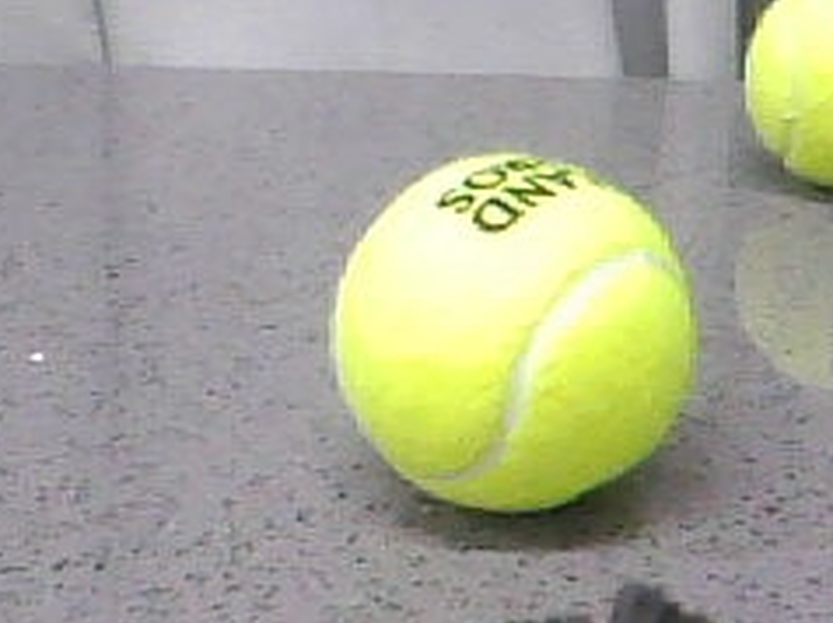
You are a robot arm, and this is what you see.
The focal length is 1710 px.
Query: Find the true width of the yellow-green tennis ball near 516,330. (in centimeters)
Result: 6.8
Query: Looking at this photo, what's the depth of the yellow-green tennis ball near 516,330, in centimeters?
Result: 29.9
